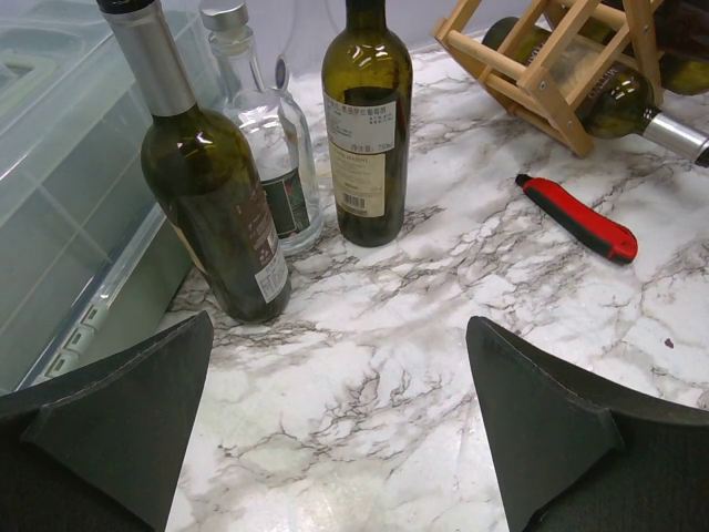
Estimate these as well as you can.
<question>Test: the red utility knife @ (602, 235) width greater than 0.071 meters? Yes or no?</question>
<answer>no</answer>
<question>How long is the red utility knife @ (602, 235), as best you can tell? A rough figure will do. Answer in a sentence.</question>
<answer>At full length, the red utility knife @ (602, 235) measures close to 0.16 meters.</answer>
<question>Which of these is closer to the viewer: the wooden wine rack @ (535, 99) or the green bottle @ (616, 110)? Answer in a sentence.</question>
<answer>Looking at the wooden wine rack @ (535, 99) and the green bottle @ (616, 110), the camera sits closer to the wooden wine rack.</answer>
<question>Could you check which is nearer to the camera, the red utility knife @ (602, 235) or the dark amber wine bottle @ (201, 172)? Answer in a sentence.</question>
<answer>Measured from the camera, the closer of the red utility knife @ (602, 235) and the dark amber wine bottle @ (201, 172) is the dark amber wine bottle.</answer>
